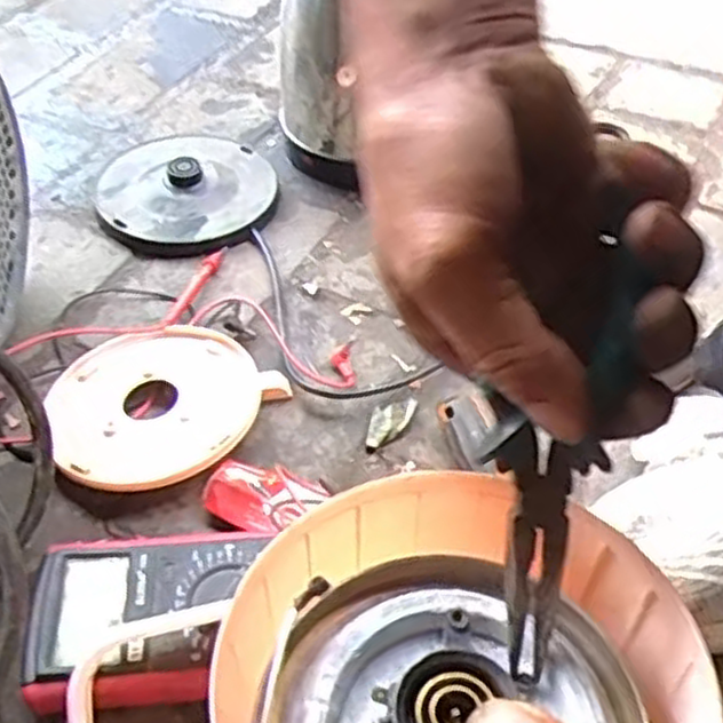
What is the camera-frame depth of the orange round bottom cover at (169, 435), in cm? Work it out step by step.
Opposite edges: (51, 429), (290, 382)
Real span across the view ~ 15.8 cm
Apparent span = sqrt((290 - 51)**2 + (429 - 382)**2) = 244 px
Focal length ~ 880 px
Distance = focal length * real span / apparent span = 880 * 15.8 / 244 = 57.0 cm
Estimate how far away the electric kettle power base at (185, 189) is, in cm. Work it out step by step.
Opposite edges: (93, 201), (279, 186)
Real span across the view ~ 15.3 cm
Apparent span = sqrt((279 - 93)**2 + (201 - 186)**2) = 187 px
Distance = focal length * real span / apparent span = 880 * 15.3 / 187 = 72.0 cm
